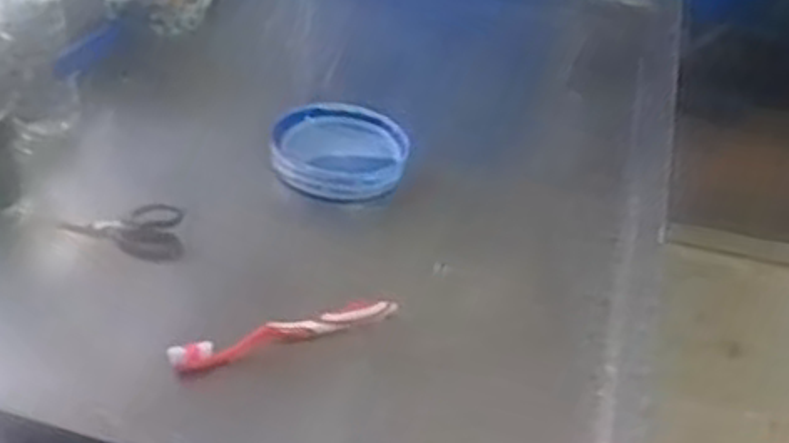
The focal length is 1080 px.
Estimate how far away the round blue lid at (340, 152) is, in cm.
97.0
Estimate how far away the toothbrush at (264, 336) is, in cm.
79.5
